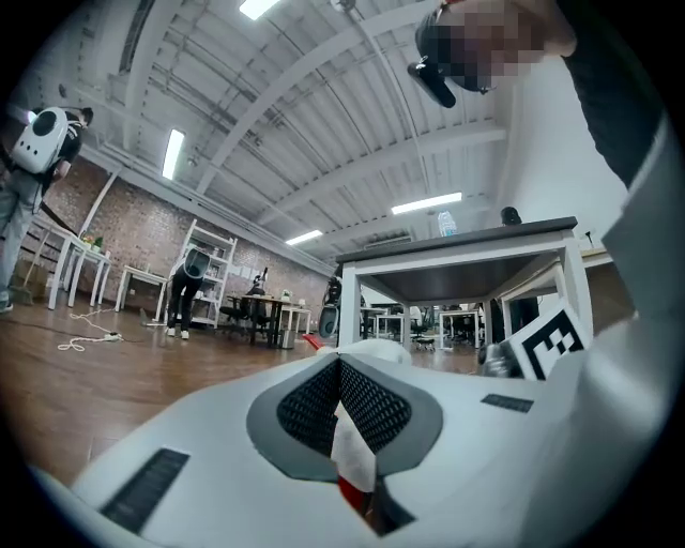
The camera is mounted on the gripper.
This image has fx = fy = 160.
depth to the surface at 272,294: 438.6cm
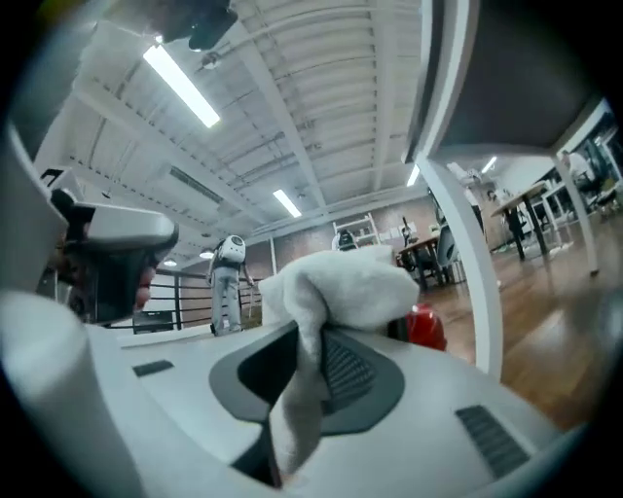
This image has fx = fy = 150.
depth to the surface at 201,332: 175.7cm
